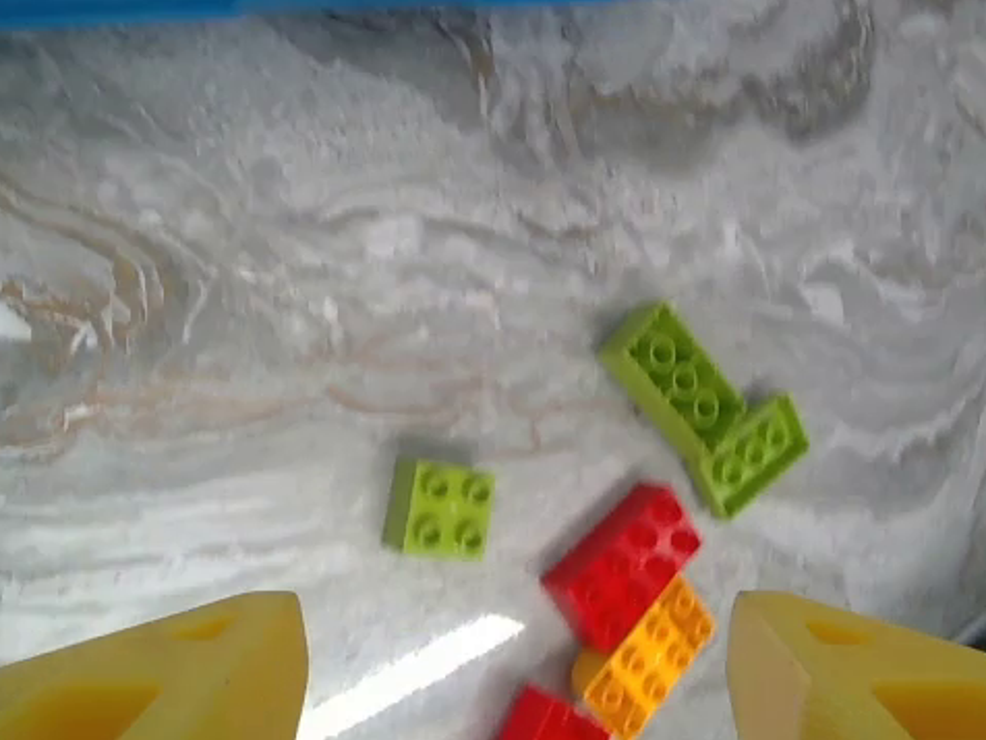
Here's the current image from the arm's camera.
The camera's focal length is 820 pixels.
Q: Does nudging the small green lego @ (x=769, y=438) on its right side, as the camera sees it, move it farther or closer, relative to the green brick @ (x=438, y=517)?
1: closer
2: farther
A: 1
Q: If the gripper ignored the item closer to the image's bottom edge, which of the small green lego @ (x=769, y=438) or the orange-yellow brick @ (x=622, y=687) would it pick?
1: the small green lego
2: the orange-yellow brick
A: 1
Q: If the photo were flipped upside down, which of the orange-yellow brick @ (x=622, y=687) or the small green lego @ (x=769, y=438) would end up nearer the bottom edge?
1: the small green lego
2: the orange-yellow brick
A: 1
Q: Is it false or true that the green brick @ (x=438, y=517) lies on the side of the orange-yellow brick @ (x=622, y=687) opposite the left?
1: true
2: false
A: 2
Q: With the camera held level facing south, which way from centre lies the small green lego @ (x=769, y=438), east or west?
1: east
2: west
A: 2
